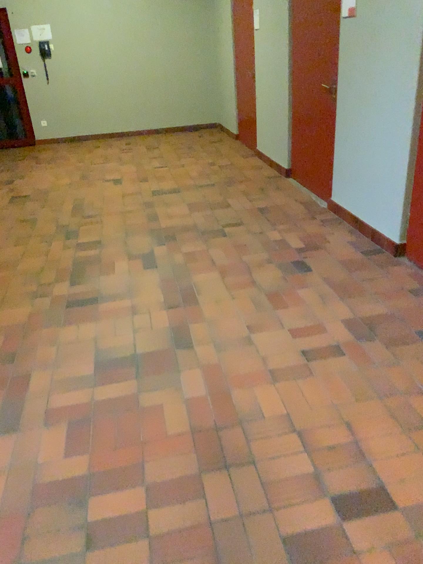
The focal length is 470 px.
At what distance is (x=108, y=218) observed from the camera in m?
4.37

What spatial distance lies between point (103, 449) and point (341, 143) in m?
3.02

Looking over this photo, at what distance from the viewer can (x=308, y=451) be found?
1.76 meters

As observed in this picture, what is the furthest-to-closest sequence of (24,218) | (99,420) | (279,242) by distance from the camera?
(24,218) > (279,242) > (99,420)

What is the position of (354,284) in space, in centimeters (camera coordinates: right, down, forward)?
(90, 5, 291)

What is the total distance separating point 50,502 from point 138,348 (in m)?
0.93

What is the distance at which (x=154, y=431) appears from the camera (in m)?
1.90

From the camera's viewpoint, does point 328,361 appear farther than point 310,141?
No

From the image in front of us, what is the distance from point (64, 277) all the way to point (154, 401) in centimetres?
152

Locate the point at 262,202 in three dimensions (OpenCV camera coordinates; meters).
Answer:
(0.50, -0.70, 4.50)

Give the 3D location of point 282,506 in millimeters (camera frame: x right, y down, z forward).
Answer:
(237, 767, 1555)

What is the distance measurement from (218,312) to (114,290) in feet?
2.44

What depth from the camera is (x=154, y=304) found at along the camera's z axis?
112 inches

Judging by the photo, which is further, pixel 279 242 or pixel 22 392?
pixel 279 242

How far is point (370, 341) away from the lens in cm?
236

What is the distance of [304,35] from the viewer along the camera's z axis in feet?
14.1

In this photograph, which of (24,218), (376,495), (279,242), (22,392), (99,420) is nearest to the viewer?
(376,495)

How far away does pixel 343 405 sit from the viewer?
196 cm

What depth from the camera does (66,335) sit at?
260 cm

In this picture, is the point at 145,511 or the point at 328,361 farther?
the point at 328,361

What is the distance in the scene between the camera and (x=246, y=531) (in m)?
1.49

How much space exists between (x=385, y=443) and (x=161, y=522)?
34.6 inches

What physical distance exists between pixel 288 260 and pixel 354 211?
85 centimetres
